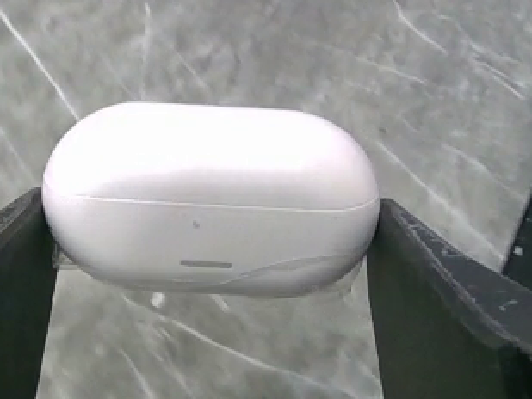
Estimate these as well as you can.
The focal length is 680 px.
Q: Set the gripper width for the white charging case at x=166, y=196: how wide is it?
A: ~36 mm
Q: the depth at the white charging case at x=166, y=196?
A: ~124 mm
Q: Can u tell how long the white charging case at x=166, y=196 is
A: ~65 mm
